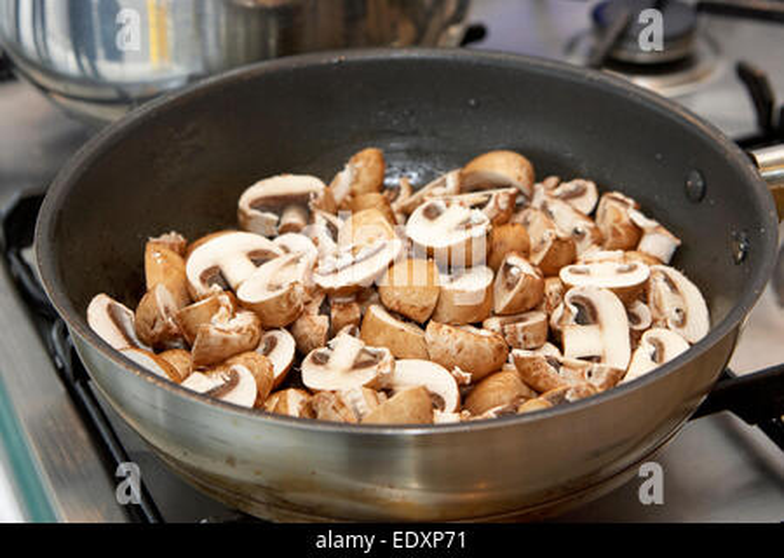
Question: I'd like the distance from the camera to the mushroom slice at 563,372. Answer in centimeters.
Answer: Depth: 52.1 centimeters.

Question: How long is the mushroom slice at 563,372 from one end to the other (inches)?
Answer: About 1.5 inches, I think.

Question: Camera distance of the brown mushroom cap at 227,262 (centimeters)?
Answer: The depth is 57.1 centimeters.

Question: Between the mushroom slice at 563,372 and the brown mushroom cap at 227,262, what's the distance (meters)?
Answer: Best guess: 0.144 meters.

